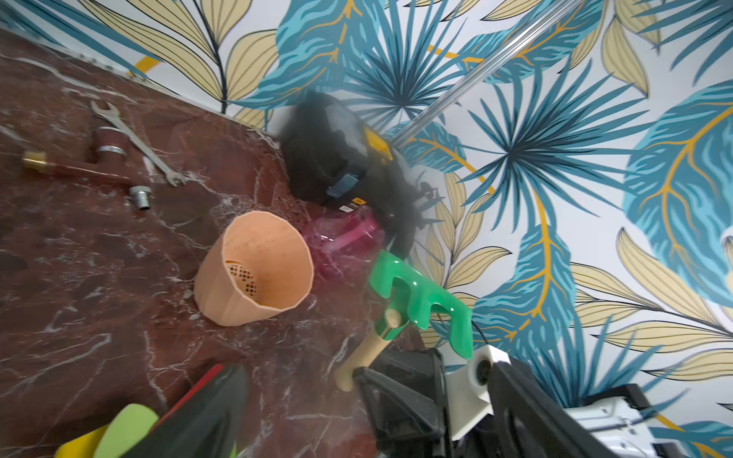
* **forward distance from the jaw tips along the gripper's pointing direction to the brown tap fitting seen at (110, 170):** 270 millimeters
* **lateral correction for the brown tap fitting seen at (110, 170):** left
